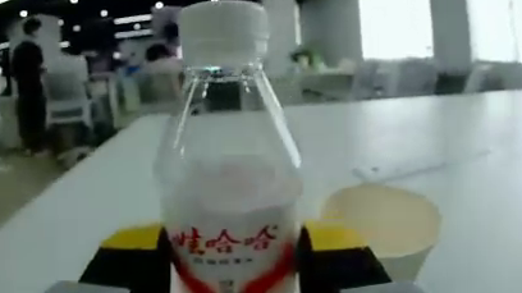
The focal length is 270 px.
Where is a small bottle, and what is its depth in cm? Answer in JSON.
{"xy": [228, 164], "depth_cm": 8.4}
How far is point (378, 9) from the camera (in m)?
3.570
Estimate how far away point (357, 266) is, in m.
0.069
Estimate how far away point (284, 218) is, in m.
0.085
